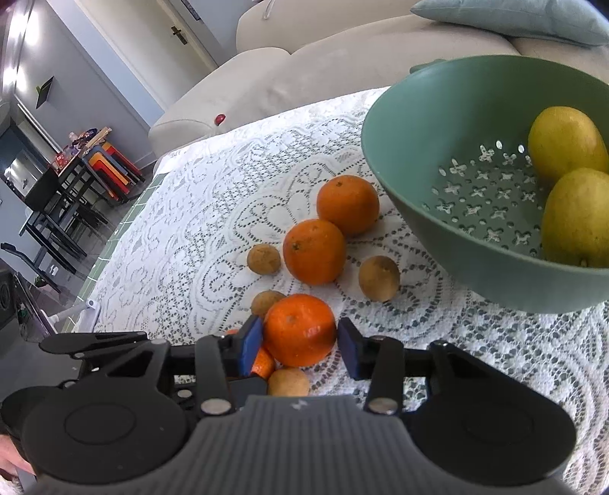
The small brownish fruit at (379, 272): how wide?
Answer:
2.4 centimeters.
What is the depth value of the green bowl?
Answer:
18.8 centimeters.
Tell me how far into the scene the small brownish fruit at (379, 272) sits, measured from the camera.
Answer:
16.0 centimeters.
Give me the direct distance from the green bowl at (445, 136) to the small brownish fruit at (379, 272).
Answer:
12.6 centimeters.
